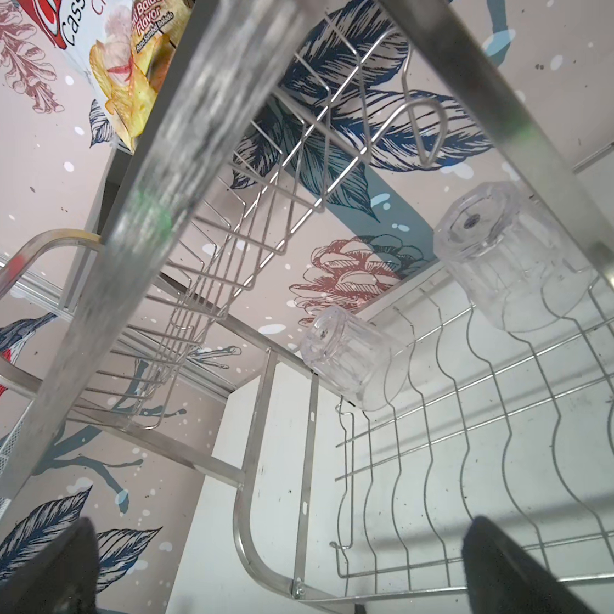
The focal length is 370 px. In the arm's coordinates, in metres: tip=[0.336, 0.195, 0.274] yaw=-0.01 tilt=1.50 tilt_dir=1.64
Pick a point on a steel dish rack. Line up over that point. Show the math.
Steel dish rack: pixel (501, 435)
Spot straight below the gripper: below the image
Error right in the image ≈ 0.003 m
Error up in the image ≈ 0.170 m
Image right, in the arm's axes = (cos(yaw), sin(yaw)) = (cos(-0.01), sin(-0.01)) = (1.000, -0.010)
Image up, in the arm's axes = (-sin(yaw), cos(yaw)) = (0.010, 1.000)
Move = error right × image right + error up × image up = 0.003 × (1.000, -0.010) + 0.170 × (0.010, 1.000) = (0.005, 0.170) m
Goal = tip + move = (0.336, 0.195) + (0.005, 0.170) = (0.341, 0.365) m
Distance to move = √(0.005² + 0.170²) = 0.170 m
Already lined up (within 0.02 m)? 0.170 ≥ 0.02, so no
